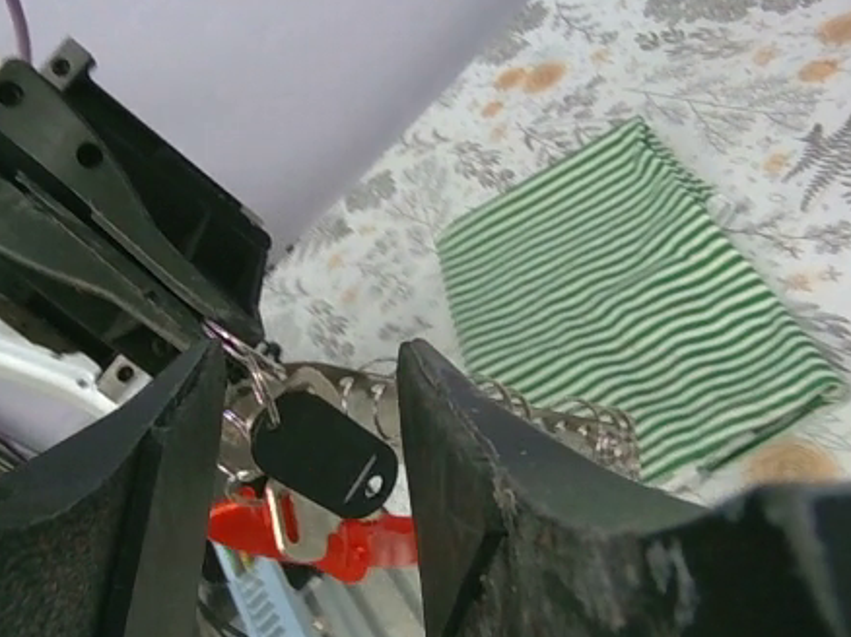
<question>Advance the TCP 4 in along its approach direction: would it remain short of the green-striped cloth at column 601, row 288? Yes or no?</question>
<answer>Yes</answer>
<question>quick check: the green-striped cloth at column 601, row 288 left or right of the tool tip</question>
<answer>Right</answer>
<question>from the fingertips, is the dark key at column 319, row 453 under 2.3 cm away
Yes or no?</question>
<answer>No</answer>
